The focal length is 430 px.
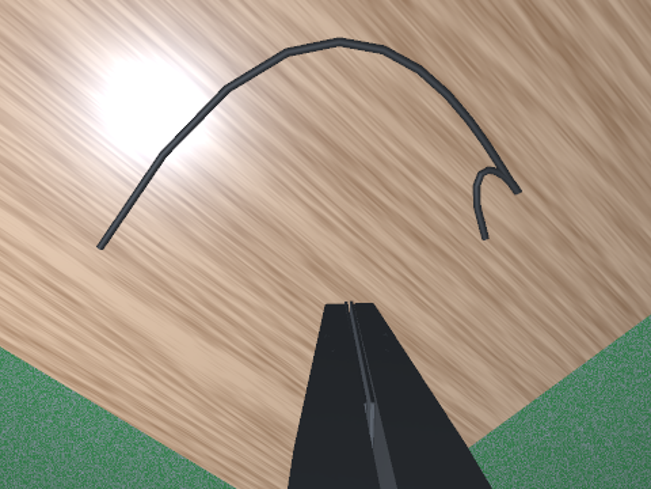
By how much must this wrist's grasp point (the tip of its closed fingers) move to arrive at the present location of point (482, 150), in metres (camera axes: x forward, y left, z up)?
(0.079, -0.064, 0.063)

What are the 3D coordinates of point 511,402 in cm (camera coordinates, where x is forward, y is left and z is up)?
(25.1, -10.7, -9.1)

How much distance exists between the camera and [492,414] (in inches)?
9.99

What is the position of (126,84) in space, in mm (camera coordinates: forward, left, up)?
(176, 84, 68)

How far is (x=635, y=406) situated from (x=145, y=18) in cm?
169.3

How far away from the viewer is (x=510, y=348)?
23.7cm

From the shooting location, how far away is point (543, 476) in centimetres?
146.9

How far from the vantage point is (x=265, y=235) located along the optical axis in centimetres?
20.5

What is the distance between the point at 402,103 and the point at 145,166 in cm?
11.7

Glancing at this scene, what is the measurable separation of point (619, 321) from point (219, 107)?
0.755 feet

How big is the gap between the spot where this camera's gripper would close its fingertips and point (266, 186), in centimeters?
9.8

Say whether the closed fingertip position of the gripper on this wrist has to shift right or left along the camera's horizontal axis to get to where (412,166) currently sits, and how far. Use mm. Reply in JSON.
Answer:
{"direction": "right", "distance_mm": 33}

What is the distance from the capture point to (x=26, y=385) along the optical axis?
48.42 inches

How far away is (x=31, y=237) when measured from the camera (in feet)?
0.650

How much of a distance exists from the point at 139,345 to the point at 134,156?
4.01 inches

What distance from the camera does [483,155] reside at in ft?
0.644

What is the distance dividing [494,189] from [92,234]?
0.192m

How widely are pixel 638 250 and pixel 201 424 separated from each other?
250 mm

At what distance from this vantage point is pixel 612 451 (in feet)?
4.728

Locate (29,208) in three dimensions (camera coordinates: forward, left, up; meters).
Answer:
(0.193, 0.140, 0.017)

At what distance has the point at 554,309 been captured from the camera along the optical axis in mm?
229
